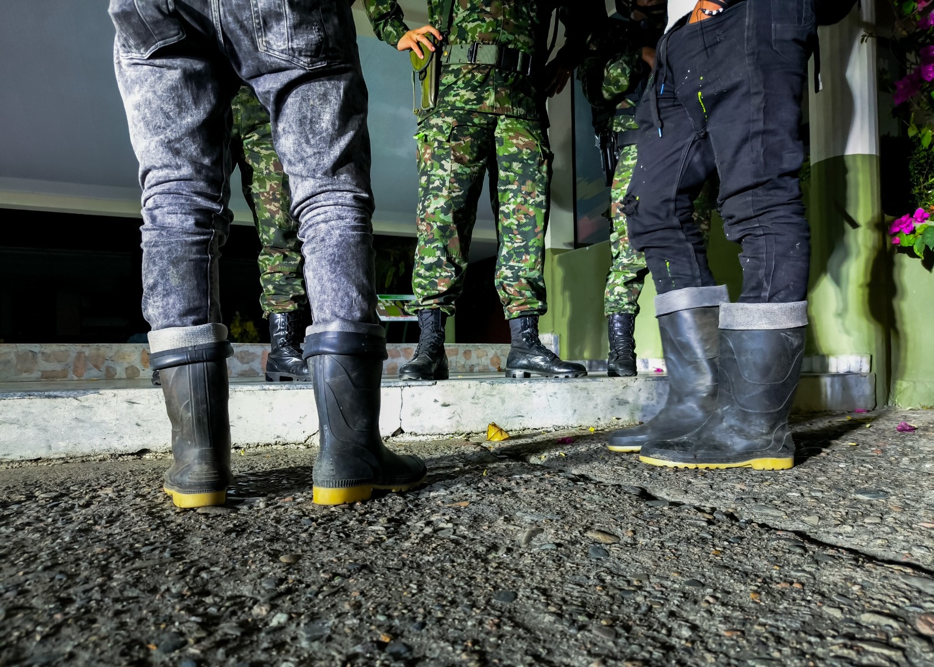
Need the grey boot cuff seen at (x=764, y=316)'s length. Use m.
Approximately 0.2 metres.
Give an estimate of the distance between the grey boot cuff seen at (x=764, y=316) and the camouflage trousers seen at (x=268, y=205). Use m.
roughly 1.6 metres
